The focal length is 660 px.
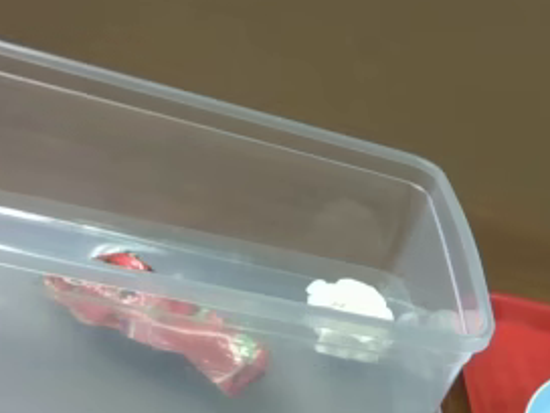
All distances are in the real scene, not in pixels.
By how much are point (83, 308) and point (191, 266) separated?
0.178m

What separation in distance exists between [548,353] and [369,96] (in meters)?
0.274

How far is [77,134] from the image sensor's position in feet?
1.330

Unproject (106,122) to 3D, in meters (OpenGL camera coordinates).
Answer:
(-0.091, 0.046, -0.400)

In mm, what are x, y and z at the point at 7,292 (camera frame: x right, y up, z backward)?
(-88, -30, -241)

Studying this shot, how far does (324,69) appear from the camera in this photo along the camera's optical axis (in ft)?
1.886

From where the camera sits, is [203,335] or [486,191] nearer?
[203,335]

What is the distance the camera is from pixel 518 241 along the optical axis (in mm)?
572

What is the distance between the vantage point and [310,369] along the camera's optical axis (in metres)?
0.253

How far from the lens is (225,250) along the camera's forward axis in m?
0.433

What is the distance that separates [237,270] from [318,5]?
0.808 feet

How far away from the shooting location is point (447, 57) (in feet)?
1.831

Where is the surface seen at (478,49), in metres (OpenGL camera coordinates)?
(0.173, 0.135, -0.551)

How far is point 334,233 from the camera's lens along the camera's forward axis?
0.421 meters

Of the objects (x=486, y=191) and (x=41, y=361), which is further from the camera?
(x=486, y=191)

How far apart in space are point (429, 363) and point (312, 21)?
379 mm

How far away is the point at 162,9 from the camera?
569mm

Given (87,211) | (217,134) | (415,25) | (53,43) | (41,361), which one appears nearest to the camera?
(41,361)

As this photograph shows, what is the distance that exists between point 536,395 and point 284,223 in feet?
0.611

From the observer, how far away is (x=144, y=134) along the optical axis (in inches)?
15.80

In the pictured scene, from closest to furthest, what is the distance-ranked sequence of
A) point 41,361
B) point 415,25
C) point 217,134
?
point 41,361 → point 217,134 → point 415,25

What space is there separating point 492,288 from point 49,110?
32.3cm

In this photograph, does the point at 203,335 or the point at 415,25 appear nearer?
the point at 203,335
